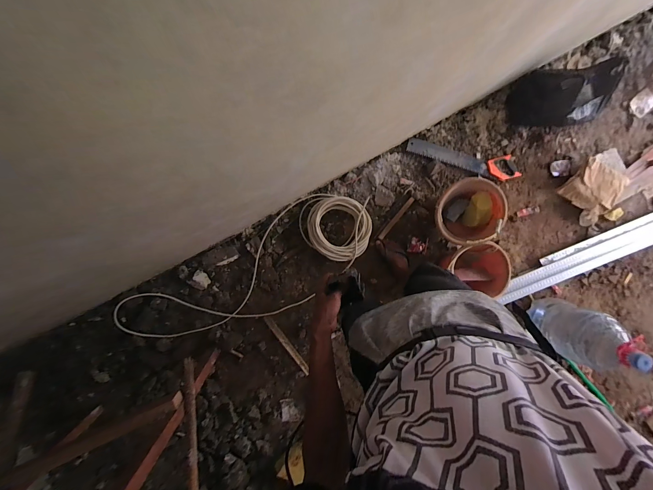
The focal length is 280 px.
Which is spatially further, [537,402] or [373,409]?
[373,409]

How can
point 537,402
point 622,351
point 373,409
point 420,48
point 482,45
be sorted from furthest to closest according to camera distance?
1. point 622,351
2. point 482,45
3. point 420,48
4. point 373,409
5. point 537,402

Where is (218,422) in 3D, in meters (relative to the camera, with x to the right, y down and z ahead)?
(-0.491, 0.805, 1.278)

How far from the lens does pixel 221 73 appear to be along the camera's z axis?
1.112 feet

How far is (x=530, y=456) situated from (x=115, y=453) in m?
1.71

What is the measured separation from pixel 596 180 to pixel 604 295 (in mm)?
590

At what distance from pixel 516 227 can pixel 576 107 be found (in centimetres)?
55.5

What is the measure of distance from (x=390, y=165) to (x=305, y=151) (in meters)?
0.74

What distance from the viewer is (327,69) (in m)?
0.43

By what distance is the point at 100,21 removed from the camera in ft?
0.74

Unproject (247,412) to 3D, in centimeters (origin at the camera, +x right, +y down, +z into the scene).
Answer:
(-36.7, 77.4, 130.0)

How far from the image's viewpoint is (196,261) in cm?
130.4

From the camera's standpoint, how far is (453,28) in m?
0.54

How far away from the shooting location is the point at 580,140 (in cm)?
141.7

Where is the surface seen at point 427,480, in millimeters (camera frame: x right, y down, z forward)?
(79, 183, 219)

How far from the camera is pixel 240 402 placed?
4.287ft

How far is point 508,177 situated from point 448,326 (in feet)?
4.02

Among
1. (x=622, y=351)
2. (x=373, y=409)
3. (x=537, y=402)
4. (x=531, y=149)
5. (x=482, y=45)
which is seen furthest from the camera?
(x=531, y=149)

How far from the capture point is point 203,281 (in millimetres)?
1308

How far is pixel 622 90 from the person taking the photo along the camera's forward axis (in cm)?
143.0

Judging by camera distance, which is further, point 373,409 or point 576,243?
point 576,243

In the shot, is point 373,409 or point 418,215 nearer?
point 373,409

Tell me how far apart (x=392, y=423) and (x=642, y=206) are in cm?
193.8
